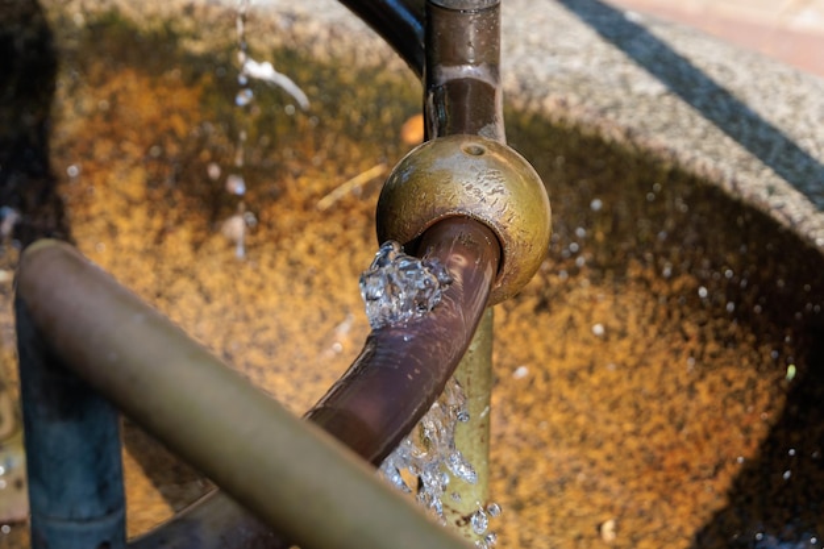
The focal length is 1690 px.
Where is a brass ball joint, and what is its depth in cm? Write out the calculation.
Pixel: (473, 196)
Edge pixels: (392, 170), (549, 235)
Apparent span = sqrt((549 - 392)^2 + (235 - 170)^2) = 170 px
Actual span: about 6.8 cm
Distance = focal length * actual span / apparent span = 1690 * 6.8 / 170 = 67.6 cm
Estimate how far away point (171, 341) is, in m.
0.473
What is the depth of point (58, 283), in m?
0.477
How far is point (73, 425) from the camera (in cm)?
49.7
